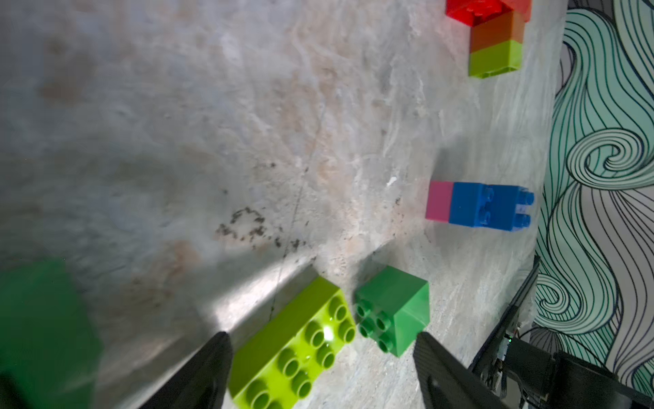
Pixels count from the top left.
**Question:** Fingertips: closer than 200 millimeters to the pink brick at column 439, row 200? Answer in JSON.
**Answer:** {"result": true}

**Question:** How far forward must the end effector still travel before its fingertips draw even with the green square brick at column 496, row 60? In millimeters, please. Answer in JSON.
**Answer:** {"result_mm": 170}

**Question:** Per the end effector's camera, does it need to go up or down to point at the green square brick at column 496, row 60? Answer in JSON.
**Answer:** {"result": "up"}

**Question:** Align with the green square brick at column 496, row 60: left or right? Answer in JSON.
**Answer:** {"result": "right"}

